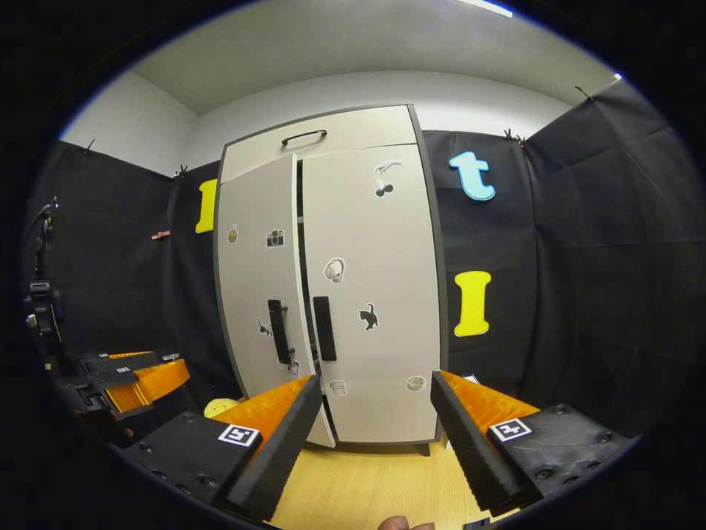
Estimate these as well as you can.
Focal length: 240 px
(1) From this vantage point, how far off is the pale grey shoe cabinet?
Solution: Approximately 481 millimetres
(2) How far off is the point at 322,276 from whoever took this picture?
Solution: Approximately 462 millimetres
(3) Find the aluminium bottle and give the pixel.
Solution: No aluminium bottle in view
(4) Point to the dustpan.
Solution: No dustpan in this image
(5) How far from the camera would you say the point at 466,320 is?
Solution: Approximately 941 millimetres
